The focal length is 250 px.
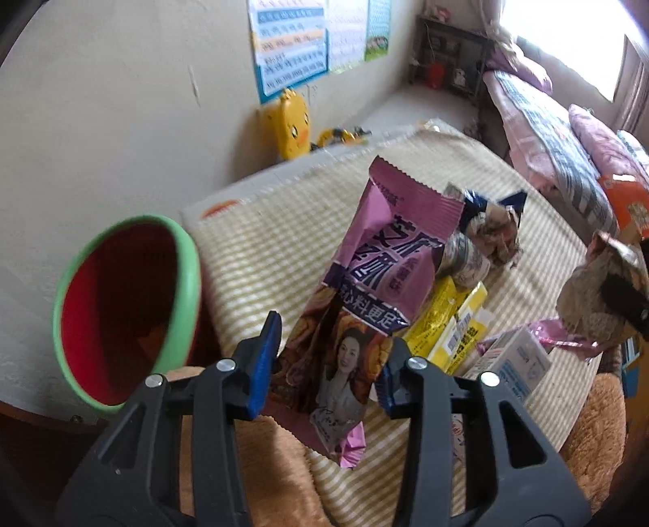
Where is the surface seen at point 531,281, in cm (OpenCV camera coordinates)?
(26.5, 3.3, 23.4)

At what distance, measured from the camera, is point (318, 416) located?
0.297 ft

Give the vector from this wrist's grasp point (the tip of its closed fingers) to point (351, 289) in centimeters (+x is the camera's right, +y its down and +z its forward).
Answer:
(1.1, -2.2, -3.8)

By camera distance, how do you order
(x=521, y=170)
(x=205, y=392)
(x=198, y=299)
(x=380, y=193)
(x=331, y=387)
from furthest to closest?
1. (x=521, y=170)
2. (x=198, y=299)
3. (x=380, y=193)
4. (x=331, y=387)
5. (x=205, y=392)

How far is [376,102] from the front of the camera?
1.363 m

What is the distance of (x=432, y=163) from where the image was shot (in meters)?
0.348

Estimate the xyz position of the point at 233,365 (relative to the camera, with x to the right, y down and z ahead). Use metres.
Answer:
(-0.031, 0.038, 0.077)

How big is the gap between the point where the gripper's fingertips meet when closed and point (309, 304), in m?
0.036

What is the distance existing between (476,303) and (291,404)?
171 mm

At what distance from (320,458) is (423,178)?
0.352 meters

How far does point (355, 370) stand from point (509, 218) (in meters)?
0.235

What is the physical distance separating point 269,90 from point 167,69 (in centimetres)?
34.0

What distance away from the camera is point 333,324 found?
9.5cm

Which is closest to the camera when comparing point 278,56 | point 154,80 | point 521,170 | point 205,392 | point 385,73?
point 205,392

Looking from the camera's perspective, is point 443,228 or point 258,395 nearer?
point 258,395

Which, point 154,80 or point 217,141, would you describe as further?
point 217,141

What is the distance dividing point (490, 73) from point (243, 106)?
73.54 inches

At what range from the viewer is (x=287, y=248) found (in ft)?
0.857

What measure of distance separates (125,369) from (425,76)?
106.00 inches

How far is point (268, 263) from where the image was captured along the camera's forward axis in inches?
9.80

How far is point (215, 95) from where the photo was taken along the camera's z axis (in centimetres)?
44.5

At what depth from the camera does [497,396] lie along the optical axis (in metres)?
0.054

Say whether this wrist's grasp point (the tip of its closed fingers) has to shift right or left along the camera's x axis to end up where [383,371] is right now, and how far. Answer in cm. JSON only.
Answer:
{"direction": "right", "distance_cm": 2.1}

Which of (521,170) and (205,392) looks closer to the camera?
(205,392)

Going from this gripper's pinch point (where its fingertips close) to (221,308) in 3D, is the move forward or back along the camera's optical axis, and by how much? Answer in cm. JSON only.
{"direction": "forward", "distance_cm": 7.7}

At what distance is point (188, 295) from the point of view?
18.1 centimetres

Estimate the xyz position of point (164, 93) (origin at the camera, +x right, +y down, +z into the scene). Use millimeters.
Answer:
(-306, -313, 333)
